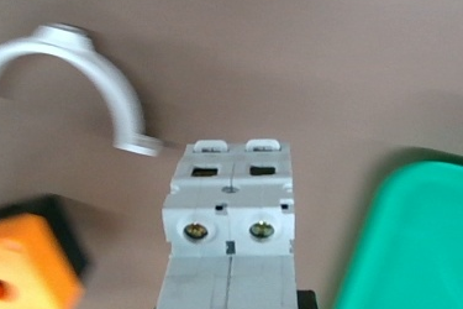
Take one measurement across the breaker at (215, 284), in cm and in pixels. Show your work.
True size ≈ 3.4 cm
Endpoints: (163, 284), (295, 284)
Apparent size = 295 - 163 = 132 px
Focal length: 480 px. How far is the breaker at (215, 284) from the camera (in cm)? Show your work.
Depth = focal length * true size / apparent size = 480 * 3.4 / 132 = 12.4 cm
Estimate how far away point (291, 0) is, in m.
0.317
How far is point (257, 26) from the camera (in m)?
0.325
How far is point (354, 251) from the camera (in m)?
0.397
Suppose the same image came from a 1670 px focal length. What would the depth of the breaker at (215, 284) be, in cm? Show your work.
Depth = focal length * true size / apparent size = 1670 * 3.4 / 132 = 43.0 cm
